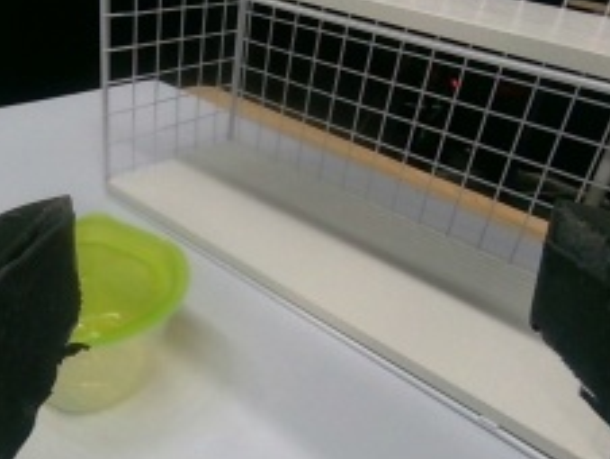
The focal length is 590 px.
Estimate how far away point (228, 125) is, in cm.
65.2
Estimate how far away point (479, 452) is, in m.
0.300
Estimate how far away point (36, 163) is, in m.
0.539
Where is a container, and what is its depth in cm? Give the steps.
Pixel: (130, 263)
Edges: (109, 406), (136, 228)
Span in pixels = sqrt((136 - 109)^2 + (406 - 228)^2) = 180 px
Real span: about 10.1 cm
Depth = focal length * real span / span in pixels = 590 * 10.1 / 180 = 33.1 cm
